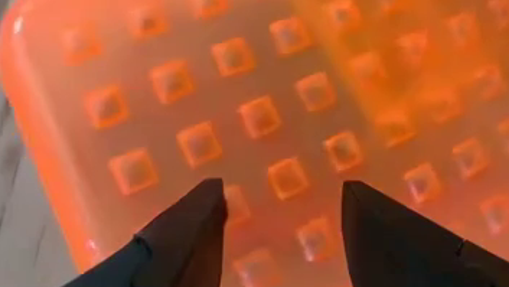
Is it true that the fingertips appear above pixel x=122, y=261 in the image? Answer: yes
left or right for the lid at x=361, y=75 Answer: right
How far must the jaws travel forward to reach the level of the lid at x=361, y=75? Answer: 0.03 m
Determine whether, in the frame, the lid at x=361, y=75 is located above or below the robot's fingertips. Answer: above
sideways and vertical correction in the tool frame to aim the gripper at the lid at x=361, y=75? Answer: 0.02 m right; 0.02 m up
